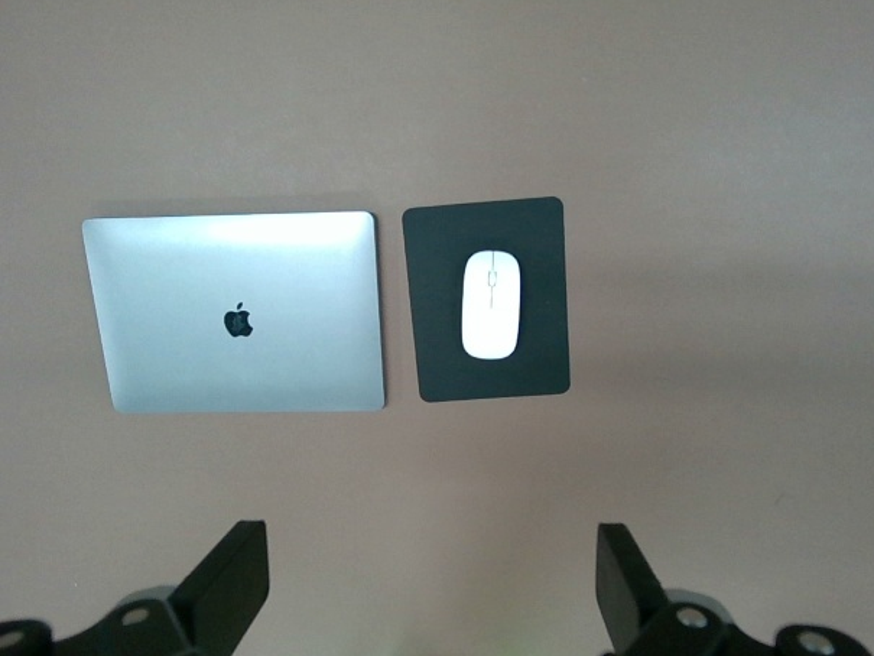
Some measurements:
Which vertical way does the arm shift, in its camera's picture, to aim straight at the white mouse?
Up.
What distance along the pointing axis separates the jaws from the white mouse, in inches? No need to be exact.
16 inches.
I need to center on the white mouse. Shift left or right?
Right.
